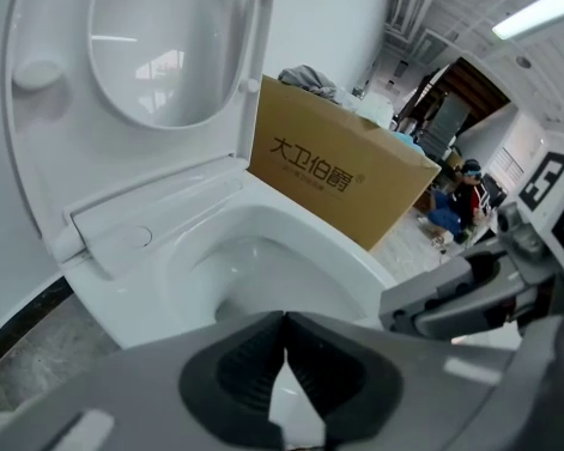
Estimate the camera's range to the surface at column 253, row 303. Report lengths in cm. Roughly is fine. 45 centimeters.
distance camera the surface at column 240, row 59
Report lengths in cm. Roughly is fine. 22 centimeters.
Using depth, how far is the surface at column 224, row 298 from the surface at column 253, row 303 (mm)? 75 millimeters.
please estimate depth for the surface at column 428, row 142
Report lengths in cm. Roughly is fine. 247 centimeters.
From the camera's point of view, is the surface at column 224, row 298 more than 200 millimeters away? Yes.
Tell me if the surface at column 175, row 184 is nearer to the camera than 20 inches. Yes.
